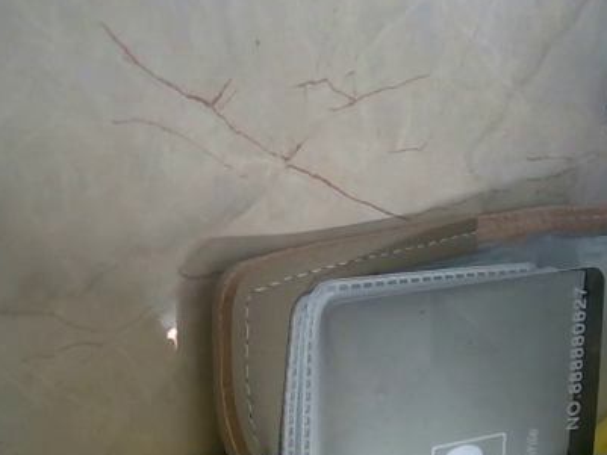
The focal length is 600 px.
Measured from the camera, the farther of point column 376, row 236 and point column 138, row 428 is point column 376, row 236.
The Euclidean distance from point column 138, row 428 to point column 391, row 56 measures 0.065 m.
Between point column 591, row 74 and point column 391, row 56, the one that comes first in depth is point column 391, row 56.
